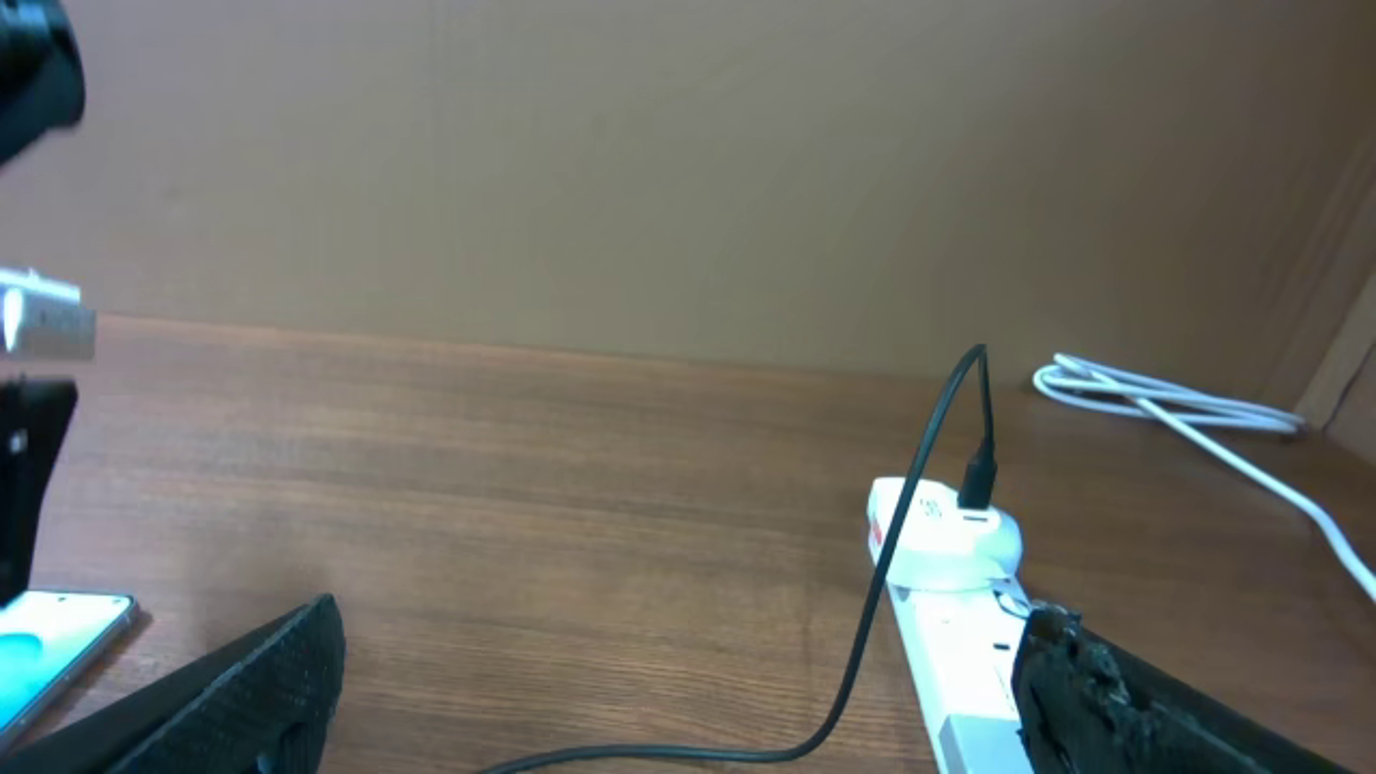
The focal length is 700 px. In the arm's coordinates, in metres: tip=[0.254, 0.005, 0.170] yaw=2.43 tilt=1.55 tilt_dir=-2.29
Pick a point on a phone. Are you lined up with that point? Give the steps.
Phone: pixel (59, 624)
Spot straight below the gripper: below the image
Gap right in the image ≈ -0.268 m
Gap up in the image ≈ 0.160 m
Image right, in the arm's axes = (cos(yaw), sin(yaw)) = (cos(2.43), sin(2.43)) = (-0.757, 0.653)
Image up, in the arm's axes = (-sin(yaw), cos(yaw)) = (-0.653, -0.757)
Move = gap right · image right + gap up · image up = -0.268 · (-0.757, 0.653) + 0.160 · (-0.653, -0.757) = (0.098, -0.296) m
Target = tip + move = (0.254, 0.005) + (0.098, -0.296) = (0.352, -0.291) m
Distance to move = √(0.098² + (-0.296)²) = 0.312 m
Lined up (within 0.02 m)? 0.312 ≥ 0.02, so no
